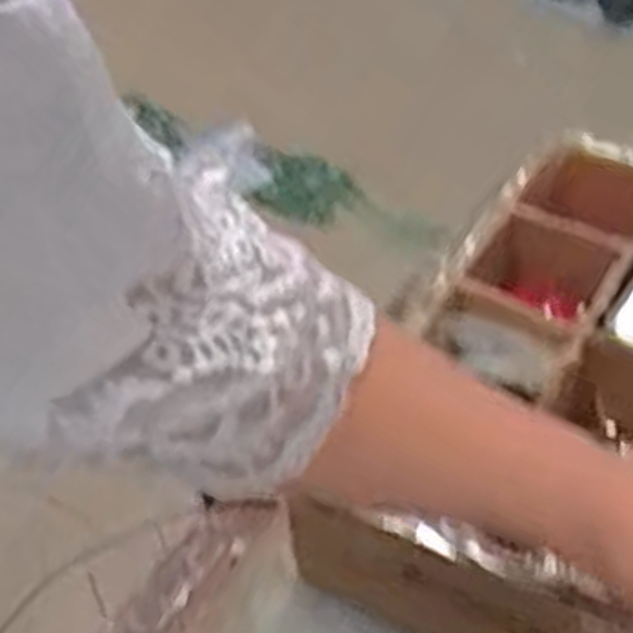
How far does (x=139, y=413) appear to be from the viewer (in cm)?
29.5

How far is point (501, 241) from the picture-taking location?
73.7cm

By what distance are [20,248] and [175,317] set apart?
0.07m

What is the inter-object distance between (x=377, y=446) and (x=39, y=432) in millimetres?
182

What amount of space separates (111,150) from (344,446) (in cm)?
19.4

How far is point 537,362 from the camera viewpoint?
2.137 ft

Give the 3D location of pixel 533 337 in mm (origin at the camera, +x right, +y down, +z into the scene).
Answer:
(129, 13, 647)

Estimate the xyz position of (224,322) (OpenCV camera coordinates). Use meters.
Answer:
(-0.027, 0.002, 0.333)

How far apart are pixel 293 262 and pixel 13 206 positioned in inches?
4.92

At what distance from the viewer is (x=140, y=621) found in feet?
2.14

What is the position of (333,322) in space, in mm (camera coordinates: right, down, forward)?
(6, 2, 377)

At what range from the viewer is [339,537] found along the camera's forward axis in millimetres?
587

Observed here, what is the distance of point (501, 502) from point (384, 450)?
1.99 inches

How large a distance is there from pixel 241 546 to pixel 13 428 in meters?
0.43

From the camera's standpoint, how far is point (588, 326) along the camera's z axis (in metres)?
0.62

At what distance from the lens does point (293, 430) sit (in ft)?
1.22

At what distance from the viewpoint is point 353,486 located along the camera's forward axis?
1.449 ft

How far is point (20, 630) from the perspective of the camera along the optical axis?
134.9cm
